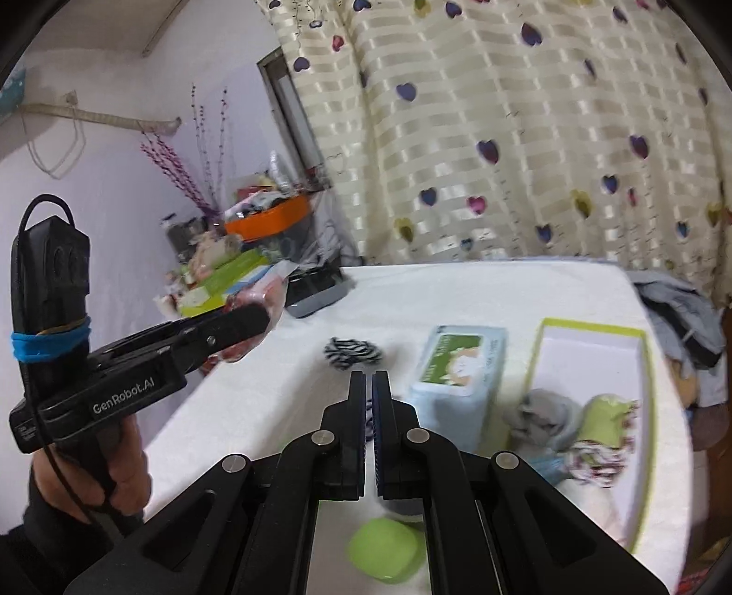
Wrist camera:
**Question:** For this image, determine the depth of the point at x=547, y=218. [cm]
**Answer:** The point at x=547, y=218 sits 56.5 cm from the camera.

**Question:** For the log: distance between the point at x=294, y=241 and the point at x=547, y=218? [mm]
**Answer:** The direct distance between the point at x=294, y=241 and the point at x=547, y=218 works out to 767 mm.

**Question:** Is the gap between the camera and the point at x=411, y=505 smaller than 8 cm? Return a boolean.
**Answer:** false

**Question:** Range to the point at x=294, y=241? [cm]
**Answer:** Relative to the camera, the point at x=294, y=241 sits at a depth of 93.3 cm.

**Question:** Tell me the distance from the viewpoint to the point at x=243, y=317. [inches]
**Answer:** The distance between the lens and the point at x=243, y=317 is 6.0 in.

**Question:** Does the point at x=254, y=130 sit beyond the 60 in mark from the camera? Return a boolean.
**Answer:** false

